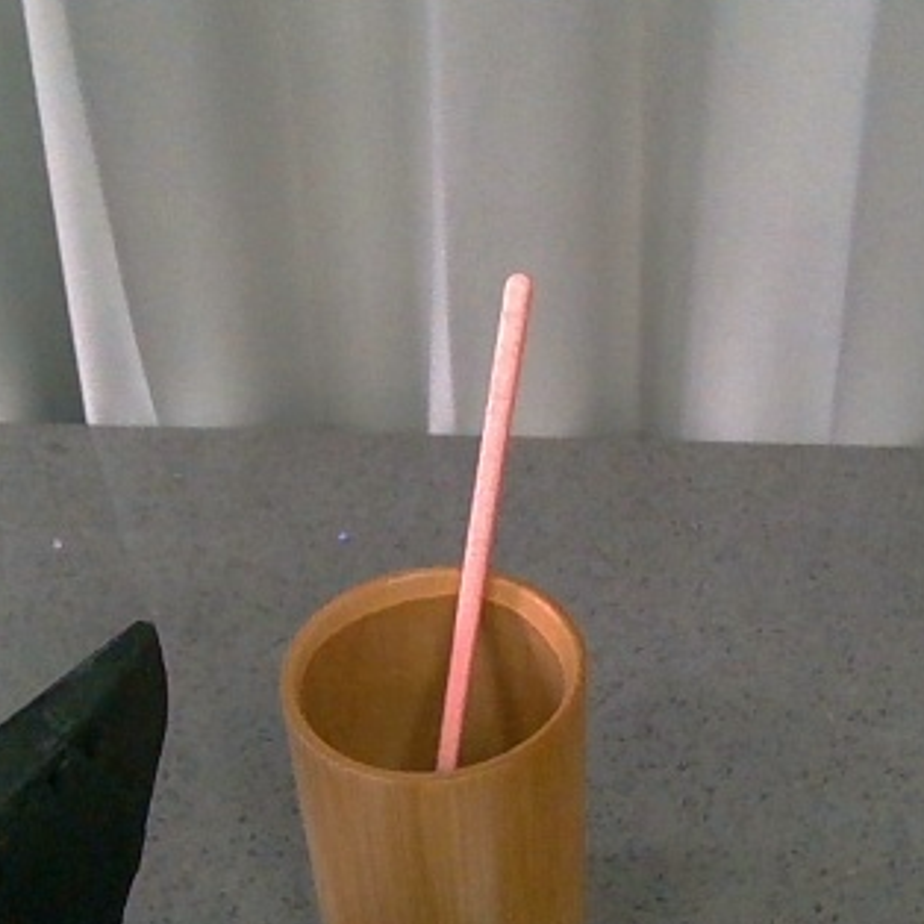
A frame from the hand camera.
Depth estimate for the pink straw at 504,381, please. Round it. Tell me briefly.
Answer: Roughly 34 cm.
